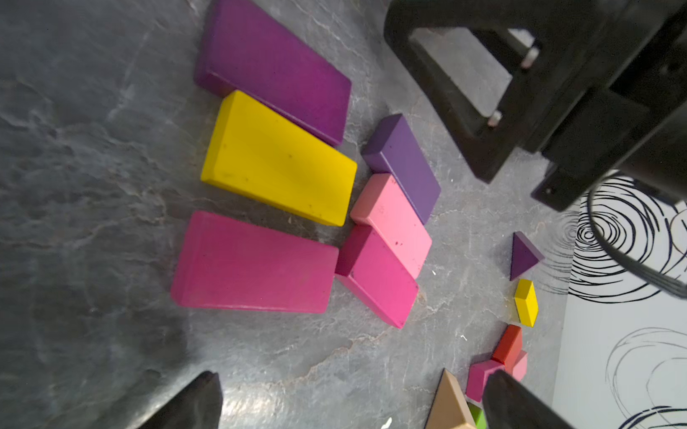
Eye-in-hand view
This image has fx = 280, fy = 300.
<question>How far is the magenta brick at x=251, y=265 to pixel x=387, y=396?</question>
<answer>0.14 m</answer>
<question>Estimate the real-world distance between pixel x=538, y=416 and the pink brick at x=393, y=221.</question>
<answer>0.10 m</answer>
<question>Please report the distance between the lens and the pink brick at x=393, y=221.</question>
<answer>0.16 m</answer>
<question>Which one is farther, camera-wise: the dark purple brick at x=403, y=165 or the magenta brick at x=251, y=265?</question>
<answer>the dark purple brick</answer>
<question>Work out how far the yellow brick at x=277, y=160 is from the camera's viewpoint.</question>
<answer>0.11 m</answer>
